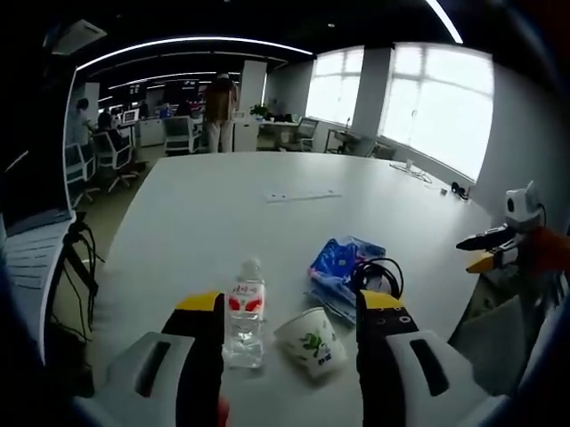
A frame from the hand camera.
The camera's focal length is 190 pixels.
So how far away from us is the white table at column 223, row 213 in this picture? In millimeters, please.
~465 millimeters
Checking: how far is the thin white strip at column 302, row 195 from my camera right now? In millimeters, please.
~617 millimeters
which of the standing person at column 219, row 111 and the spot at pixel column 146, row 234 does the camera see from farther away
The standing person at column 219, row 111
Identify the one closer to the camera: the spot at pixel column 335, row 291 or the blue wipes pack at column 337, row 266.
The spot at pixel column 335, row 291
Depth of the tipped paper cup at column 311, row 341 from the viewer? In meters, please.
~0.174 meters
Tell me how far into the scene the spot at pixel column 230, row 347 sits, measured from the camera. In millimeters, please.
~194 millimeters
